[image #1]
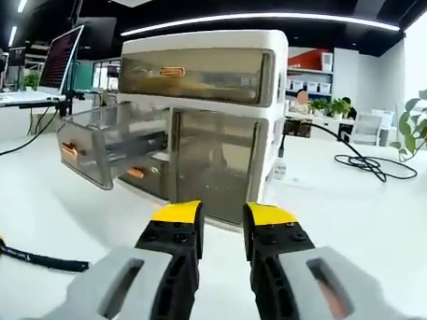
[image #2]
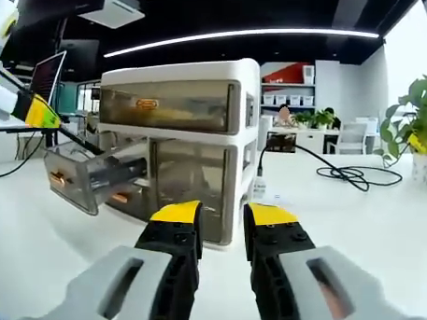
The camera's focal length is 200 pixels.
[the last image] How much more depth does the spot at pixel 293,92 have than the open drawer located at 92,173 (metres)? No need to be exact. 4.4 m
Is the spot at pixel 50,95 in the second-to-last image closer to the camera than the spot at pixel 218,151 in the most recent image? no
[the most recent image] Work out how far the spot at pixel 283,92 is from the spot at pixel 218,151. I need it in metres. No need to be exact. 5.1 m
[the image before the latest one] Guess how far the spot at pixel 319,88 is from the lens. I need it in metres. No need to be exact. 4.2 m
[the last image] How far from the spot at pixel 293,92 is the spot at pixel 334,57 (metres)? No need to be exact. 1.5 m
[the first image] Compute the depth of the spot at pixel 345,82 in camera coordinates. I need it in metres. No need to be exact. 3.8 m
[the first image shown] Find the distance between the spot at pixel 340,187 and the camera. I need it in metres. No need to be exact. 0.3 m
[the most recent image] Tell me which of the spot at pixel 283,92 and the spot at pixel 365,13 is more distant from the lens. the spot at pixel 283,92
